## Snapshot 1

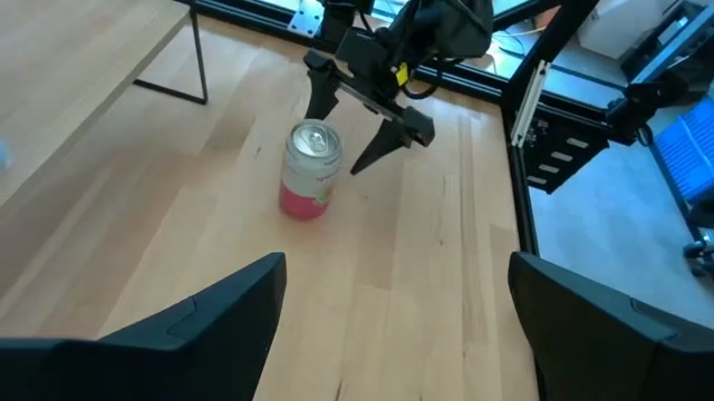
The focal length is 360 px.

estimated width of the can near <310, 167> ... 62 mm
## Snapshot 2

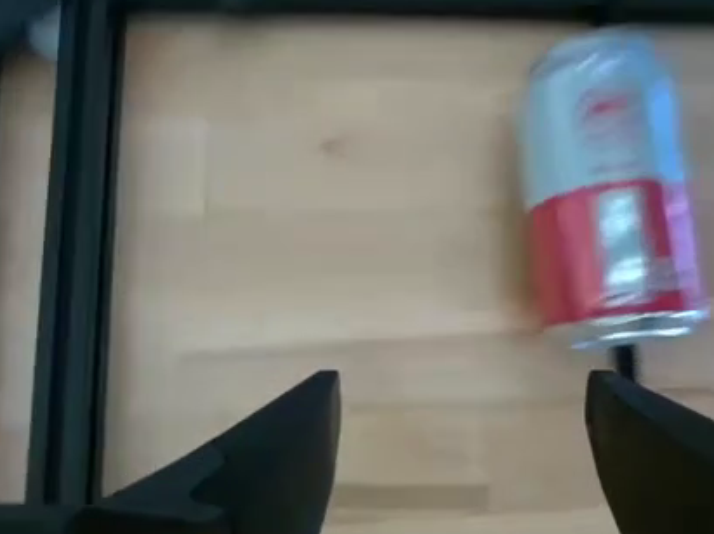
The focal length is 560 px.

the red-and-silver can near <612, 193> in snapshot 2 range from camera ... 225 mm
